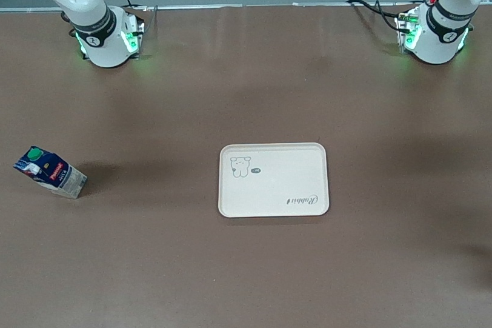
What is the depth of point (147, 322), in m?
1.012
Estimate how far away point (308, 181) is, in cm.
113.3
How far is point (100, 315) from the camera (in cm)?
101.7
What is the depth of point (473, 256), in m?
1.047
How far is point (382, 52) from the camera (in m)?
1.292
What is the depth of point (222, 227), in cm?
109.3
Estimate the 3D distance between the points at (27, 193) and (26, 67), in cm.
44.4
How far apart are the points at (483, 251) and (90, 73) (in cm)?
128.2
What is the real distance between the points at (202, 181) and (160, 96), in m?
0.321
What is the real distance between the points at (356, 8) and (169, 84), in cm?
67.5
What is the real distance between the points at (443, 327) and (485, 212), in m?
0.336
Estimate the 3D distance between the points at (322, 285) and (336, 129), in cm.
46.0
